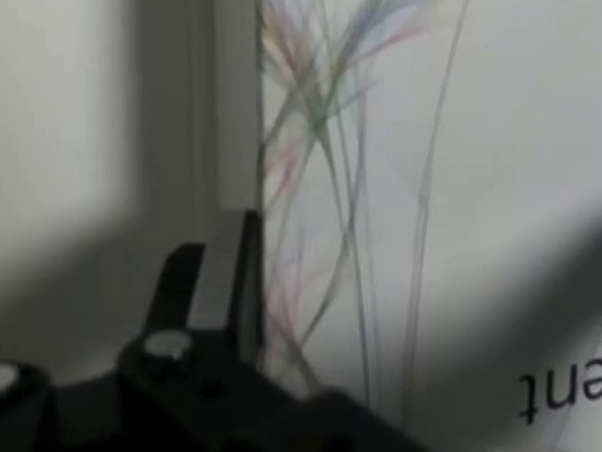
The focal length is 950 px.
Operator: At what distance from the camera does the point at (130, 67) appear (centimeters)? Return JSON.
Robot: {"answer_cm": 17.2}
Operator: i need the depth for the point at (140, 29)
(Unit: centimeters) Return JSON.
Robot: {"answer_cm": 17.1}
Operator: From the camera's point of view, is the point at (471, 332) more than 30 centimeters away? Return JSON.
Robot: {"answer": false}
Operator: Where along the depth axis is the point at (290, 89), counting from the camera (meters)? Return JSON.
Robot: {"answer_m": 0.145}
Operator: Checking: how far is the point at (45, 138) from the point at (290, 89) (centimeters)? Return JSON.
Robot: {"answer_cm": 5.0}
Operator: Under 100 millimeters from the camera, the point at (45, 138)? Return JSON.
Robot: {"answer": false}
